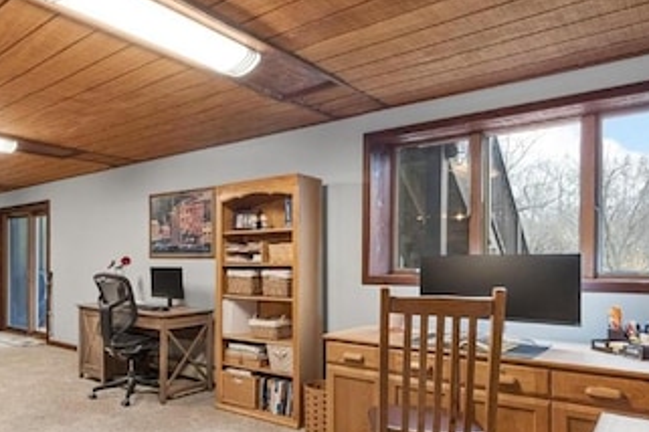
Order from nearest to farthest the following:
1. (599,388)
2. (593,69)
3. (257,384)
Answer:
(599,388), (593,69), (257,384)

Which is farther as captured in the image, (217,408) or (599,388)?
(217,408)

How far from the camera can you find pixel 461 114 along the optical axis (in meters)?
3.77

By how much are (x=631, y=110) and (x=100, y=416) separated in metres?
3.92

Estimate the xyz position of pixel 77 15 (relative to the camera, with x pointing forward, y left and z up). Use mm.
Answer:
(2221, 1076, 866)

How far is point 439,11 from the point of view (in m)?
2.55

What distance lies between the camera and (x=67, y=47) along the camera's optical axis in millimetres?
2562

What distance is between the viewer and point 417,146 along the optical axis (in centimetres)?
404

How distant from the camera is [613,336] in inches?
119

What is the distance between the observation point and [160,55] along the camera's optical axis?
9.06 feet

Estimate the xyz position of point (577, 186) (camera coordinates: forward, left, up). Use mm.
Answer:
(3471, -1401, 145)

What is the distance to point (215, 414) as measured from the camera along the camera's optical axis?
398 centimetres

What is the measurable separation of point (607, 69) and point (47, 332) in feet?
22.1

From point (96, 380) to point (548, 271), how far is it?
402 centimetres

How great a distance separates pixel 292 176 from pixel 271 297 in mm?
939

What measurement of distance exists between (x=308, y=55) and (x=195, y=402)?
294 cm

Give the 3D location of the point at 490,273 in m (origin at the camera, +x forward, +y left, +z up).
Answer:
(3.08, -0.84, -0.33)

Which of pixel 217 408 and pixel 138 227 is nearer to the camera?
pixel 217 408

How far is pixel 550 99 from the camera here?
3.48 m

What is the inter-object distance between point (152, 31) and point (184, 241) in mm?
3227

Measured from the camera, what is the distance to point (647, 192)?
3.30m

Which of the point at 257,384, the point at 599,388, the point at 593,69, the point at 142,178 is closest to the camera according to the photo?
the point at 599,388

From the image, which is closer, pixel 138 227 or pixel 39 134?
pixel 39 134
